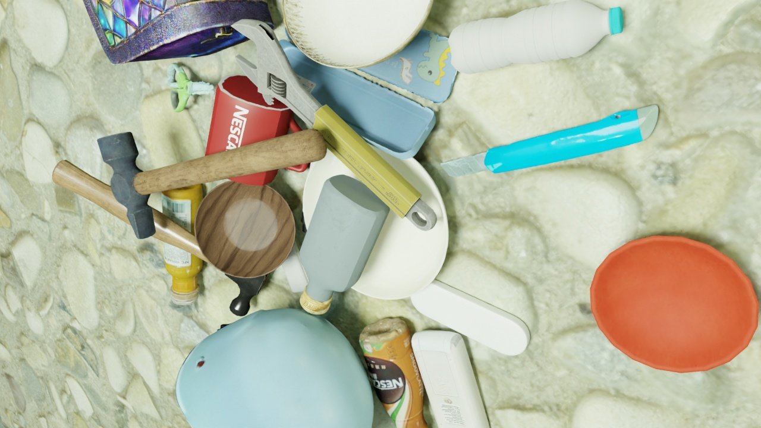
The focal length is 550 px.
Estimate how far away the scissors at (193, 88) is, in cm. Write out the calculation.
Opposite edges: (176, 62), (176, 112)
Actual size across the view ≈ 6.0 cm
Size in pixels = 112 − 62 = 50 px
Depth = focal length × actual size / size in pixels = 550 × 6.0 / 50 = 66.0 cm
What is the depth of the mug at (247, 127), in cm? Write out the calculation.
Opposite edges: (277, 100), (234, 181)
Actual size across the view ≈ 10.5 cm
Size in pixels = √((277 − 234)² + (181 − 100)²) = 92 px
Depth = focal length × actual size / size in pixels = 550 × 10.5 / 92 = 62.8 cm
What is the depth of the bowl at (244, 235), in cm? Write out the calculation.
Opposite edges: (195, 229), (295, 229)
Actual size across the view ≈ 12.0 cm
Size in pixels = 295 − 195 = 100 px
Depth = focal length × actual size / size in pixels = 550 × 12.0 / 100 = 66.0 cm
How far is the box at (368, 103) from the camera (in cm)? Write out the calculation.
Opposite edges: (295, 73), (456, 73)
Actual size across the view ≈ 16.4 cm
Size in pixels = 456 − 295 = 161 px
Depth = focal length × actual size / size in pixels = 550 × 16.4 / 161 = 56.0 cm
